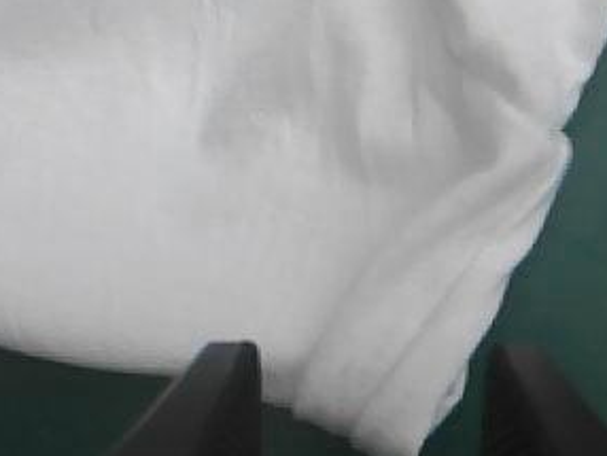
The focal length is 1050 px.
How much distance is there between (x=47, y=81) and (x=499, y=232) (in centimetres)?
10.1

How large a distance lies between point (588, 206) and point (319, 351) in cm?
6.1

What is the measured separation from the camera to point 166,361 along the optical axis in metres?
0.21

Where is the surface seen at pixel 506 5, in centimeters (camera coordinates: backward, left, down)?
(-20.3, -4.0, -4.4)

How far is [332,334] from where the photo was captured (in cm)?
21.1

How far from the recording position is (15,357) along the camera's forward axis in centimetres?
22.5

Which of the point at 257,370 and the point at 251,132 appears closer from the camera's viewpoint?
the point at 257,370

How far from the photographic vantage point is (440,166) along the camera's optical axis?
0.692ft

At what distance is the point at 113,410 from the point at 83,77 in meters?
0.07

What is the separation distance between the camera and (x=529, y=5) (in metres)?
0.20

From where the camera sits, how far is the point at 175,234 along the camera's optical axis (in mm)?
217

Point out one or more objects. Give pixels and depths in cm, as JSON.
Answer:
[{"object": "T-shirt", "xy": [107, 3], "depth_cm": 22.5}]

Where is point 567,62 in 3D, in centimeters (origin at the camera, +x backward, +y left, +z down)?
(-20.4, -5.2, -3.3)

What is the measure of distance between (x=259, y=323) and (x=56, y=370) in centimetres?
4.5

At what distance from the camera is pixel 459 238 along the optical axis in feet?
0.68

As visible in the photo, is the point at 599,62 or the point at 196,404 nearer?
the point at 196,404

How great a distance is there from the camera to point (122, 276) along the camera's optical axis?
217 millimetres
